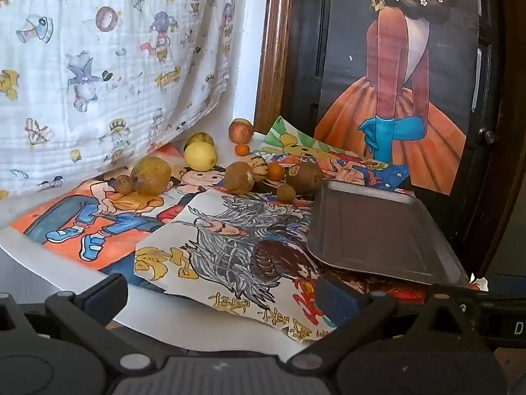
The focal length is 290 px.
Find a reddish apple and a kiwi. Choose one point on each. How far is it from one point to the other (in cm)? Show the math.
Reddish apple: at (241, 130), depth: about 75.6 cm
Kiwi: at (304, 177), depth: about 45.2 cm
Offset across the image: about 17.0 cm
Depth offset = 75.6 - 45.2 = 30.4 cm
Straight-line distance = sqrt(offset across the image^2 + depth offset^2) = sqrt(17.0^2 + 30.4^2) = 34.8 cm
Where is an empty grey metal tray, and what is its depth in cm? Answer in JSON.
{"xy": [377, 231], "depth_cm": 36.8}
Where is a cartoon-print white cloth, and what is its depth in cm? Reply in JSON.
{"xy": [61, 49], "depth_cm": 25.6}
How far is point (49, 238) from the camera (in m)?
0.263
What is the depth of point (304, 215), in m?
0.394
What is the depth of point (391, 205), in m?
0.463
